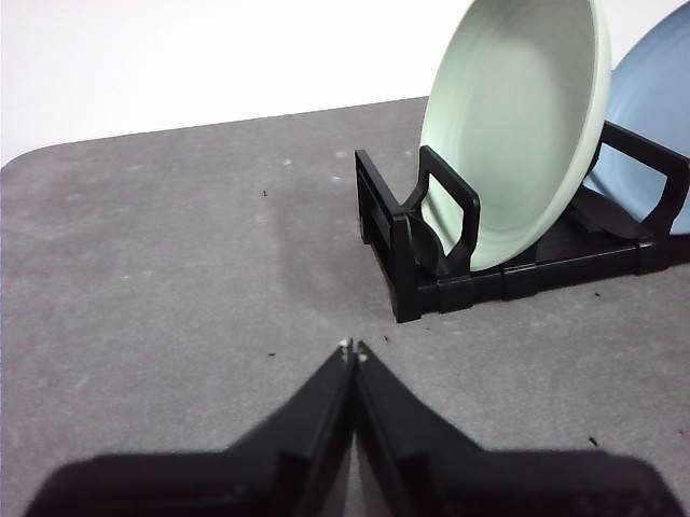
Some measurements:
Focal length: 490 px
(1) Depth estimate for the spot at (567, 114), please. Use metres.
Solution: 0.278 metres
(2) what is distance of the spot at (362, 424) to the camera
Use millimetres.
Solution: 103 millimetres
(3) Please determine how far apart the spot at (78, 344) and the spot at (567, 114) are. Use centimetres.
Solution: 33.9 centimetres
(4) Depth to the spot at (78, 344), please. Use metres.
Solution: 0.329 metres
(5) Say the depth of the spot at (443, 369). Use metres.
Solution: 0.284 metres
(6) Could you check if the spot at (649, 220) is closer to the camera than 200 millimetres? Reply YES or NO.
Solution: NO
